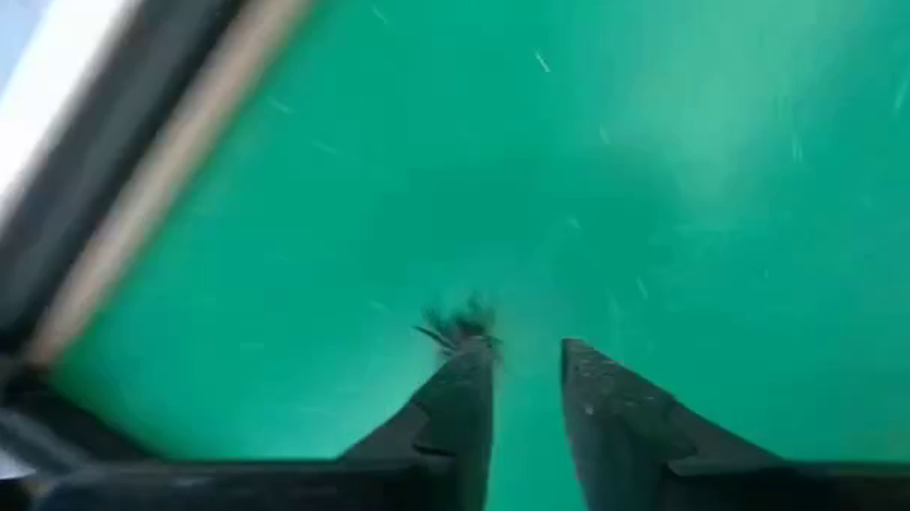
The fingertips would draw even with the tiny black spider at pixel (457, 325) after a forward move of 2.3 in.
In this image, the tiny black spider at pixel (457, 325) sits on the gripper's left.
